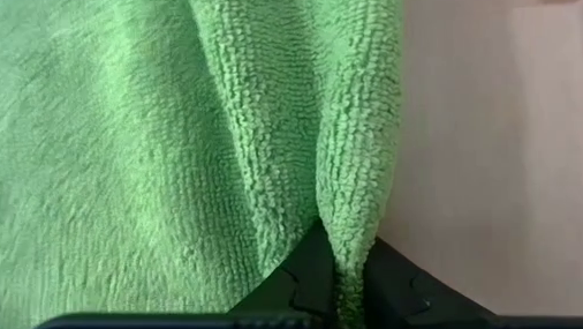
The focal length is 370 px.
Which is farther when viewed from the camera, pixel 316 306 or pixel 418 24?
pixel 418 24

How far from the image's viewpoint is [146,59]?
116 millimetres

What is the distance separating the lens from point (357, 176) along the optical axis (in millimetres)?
88

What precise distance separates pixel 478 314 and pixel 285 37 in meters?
0.083

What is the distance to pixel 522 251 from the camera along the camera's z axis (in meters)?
0.093

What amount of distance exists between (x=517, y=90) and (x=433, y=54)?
0.077 ft

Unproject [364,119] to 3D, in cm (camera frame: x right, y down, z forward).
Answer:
(1.8, -1.1, 8.9)

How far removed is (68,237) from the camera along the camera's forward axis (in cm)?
12.1

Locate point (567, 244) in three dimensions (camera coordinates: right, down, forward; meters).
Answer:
(0.072, 0.021, 0.092)

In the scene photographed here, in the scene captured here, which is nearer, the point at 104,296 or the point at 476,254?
the point at 476,254

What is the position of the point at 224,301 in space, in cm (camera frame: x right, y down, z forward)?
(-2.0, 4.0, 11.0)

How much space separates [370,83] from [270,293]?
0.054 metres

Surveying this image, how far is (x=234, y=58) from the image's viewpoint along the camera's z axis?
0.103 m

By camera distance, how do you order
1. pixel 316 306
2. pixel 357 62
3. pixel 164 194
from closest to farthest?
pixel 316 306
pixel 357 62
pixel 164 194

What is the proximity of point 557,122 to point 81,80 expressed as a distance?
141 millimetres

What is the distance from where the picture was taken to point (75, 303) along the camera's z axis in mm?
118

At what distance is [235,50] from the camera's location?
103 millimetres

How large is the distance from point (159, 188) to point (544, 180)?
0.351 feet

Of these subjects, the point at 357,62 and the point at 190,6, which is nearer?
the point at 357,62

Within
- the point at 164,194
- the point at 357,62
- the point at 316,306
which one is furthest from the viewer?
the point at 164,194

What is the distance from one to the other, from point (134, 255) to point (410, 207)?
84 millimetres

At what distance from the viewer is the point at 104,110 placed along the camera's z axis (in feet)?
0.398

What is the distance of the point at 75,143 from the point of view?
12.4 cm
